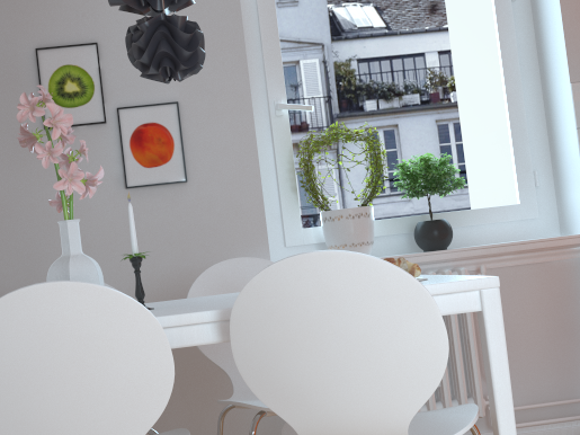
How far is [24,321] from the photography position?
1897 mm

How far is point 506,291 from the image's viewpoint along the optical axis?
13.6ft

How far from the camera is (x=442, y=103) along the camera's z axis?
4.32 metres

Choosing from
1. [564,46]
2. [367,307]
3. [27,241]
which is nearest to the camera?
[367,307]

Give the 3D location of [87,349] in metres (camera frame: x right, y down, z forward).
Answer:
(-0.40, 0.26, 1.93)

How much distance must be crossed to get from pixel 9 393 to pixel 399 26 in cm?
282

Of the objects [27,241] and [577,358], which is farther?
[577,358]

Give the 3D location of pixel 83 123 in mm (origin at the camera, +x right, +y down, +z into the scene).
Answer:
(-812, -371, 3885)

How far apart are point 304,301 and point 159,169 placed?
2087 millimetres

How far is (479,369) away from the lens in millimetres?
3972

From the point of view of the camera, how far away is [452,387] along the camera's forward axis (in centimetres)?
407

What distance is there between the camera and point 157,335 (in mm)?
1954

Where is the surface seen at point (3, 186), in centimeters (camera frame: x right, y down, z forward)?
(-112, -12, 383)

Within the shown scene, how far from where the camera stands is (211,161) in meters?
3.97

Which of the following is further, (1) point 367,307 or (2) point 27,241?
(2) point 27,241

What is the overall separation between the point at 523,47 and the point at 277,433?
1.95m

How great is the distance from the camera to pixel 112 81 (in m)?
3.92

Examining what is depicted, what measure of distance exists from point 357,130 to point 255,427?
1766 mm

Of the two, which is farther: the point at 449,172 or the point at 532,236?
the point at 532,236

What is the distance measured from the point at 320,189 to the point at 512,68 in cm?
98

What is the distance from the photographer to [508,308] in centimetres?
415

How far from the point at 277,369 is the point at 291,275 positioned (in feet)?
0.69

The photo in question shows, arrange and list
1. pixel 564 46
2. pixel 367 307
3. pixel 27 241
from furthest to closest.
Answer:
pixel 564 46
pixel 27 241
pixel 367 307
